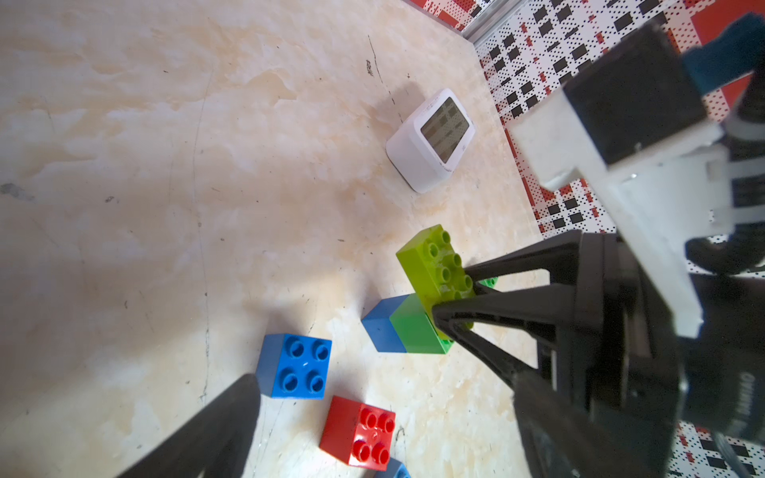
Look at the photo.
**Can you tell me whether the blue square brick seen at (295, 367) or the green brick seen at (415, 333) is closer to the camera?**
That would be the blue square brick.

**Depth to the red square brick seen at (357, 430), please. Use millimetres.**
Looks like 170 millimetres.

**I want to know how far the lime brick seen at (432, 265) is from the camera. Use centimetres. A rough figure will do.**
I'd say 16 centimetres.

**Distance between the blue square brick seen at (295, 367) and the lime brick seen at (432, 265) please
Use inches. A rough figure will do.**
It's about 4 inches.

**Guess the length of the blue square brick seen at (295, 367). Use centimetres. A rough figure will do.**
About 5 centimetres, I think.

